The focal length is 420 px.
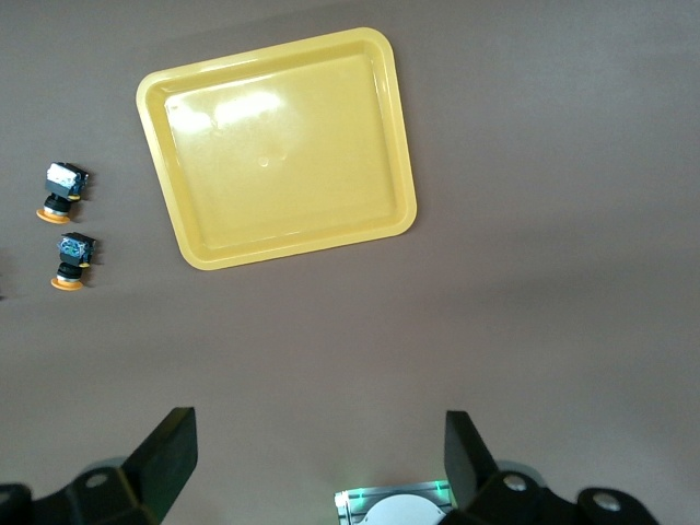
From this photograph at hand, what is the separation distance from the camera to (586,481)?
27.96 inches

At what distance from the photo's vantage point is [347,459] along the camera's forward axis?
2.302 ft

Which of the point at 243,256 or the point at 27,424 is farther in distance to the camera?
the point at 27,424

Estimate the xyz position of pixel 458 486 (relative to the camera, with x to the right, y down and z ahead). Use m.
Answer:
(0.032, 0.068, 0.128)

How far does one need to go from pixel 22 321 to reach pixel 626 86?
0.935 m

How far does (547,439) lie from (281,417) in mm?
436

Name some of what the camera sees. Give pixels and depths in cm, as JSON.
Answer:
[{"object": "yellow tray", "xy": [279, 148], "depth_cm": 58.2}]

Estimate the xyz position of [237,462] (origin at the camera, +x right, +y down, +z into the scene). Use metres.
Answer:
(-0.193, 0.332, 0.707)

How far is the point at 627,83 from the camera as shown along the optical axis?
554mm

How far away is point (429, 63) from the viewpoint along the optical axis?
21.71 inches

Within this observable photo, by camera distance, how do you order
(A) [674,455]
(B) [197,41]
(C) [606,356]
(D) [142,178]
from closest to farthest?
1. (B) [197,41]
2. (D) [142,178]
3. (C) [606,356]
4. (A) [674,455]

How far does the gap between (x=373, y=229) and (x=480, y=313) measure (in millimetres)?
210

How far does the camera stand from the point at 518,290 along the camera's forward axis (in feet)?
2.055

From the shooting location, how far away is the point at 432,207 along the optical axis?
59.9 cm

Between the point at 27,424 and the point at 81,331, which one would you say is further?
the point at 27,424

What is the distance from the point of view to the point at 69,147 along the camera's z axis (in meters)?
0.583

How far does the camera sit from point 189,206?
1.964ft

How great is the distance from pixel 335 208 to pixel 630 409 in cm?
57.0
